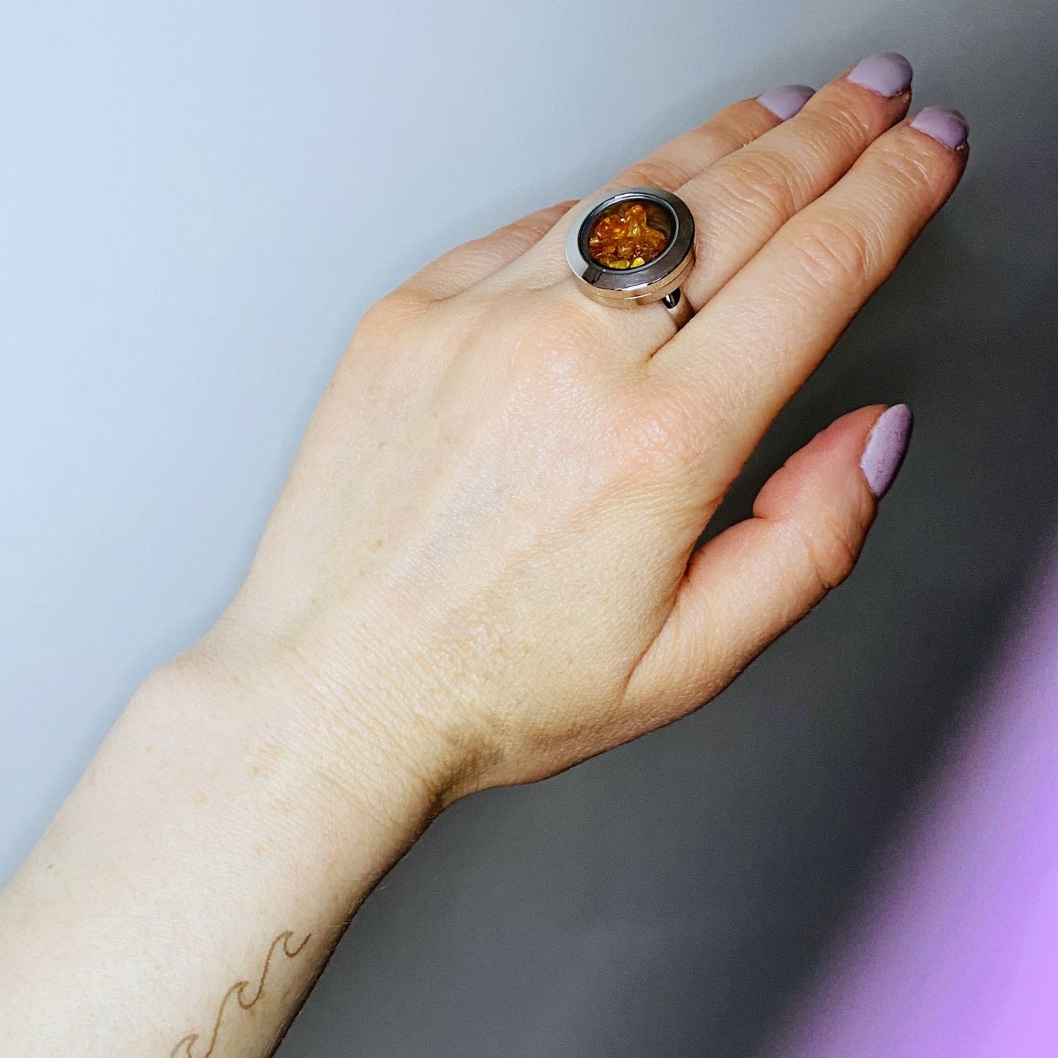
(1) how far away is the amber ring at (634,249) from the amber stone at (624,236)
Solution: 0.3 cm
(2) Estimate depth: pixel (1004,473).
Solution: 34.4 cm
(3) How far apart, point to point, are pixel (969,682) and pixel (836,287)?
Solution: 8.8 cm
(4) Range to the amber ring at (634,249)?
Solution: 31.6 cm
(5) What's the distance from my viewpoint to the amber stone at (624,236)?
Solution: 31.7 cm
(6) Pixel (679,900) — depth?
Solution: 34.3 cm
